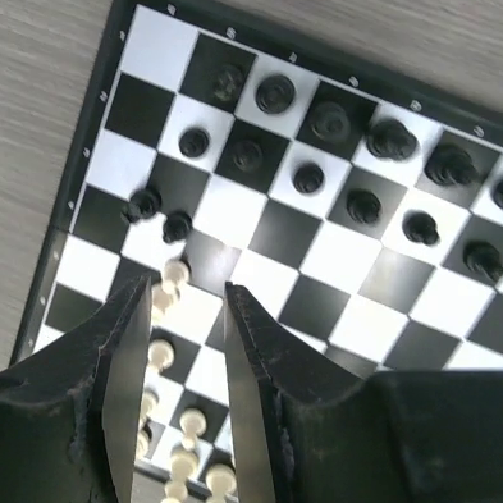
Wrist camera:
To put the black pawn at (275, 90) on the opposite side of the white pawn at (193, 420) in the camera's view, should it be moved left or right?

left

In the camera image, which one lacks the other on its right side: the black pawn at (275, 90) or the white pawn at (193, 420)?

the black pawn

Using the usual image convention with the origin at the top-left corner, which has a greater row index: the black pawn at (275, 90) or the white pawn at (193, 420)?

the white pawn

